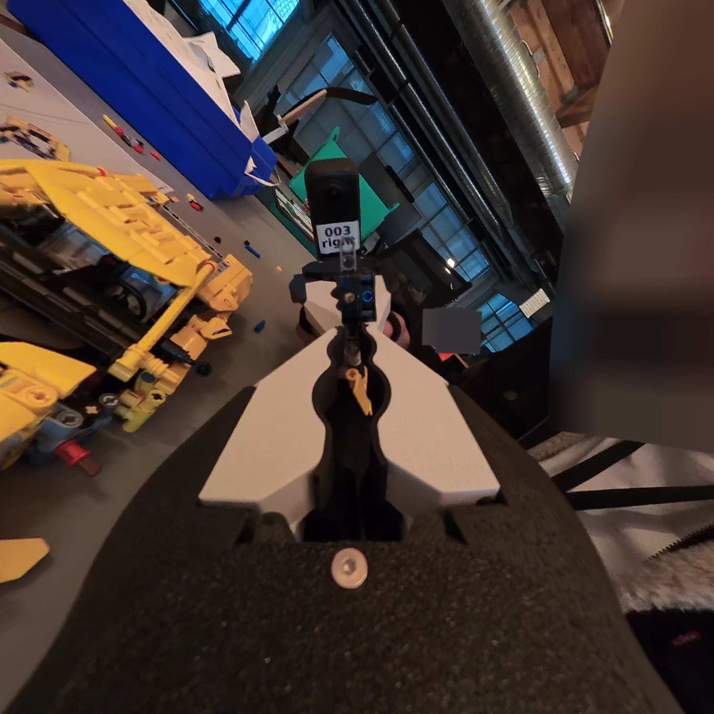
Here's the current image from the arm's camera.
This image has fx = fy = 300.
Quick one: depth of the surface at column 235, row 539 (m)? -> 0.057 metres
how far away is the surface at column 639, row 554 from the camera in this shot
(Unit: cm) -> 22.2 centimetres
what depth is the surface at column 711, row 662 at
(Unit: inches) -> 6.2 inches
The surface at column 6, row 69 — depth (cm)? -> 26.4 centimetres
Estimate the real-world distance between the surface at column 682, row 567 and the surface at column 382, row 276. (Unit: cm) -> 26.0 centimetres
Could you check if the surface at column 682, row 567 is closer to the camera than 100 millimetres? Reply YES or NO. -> NO
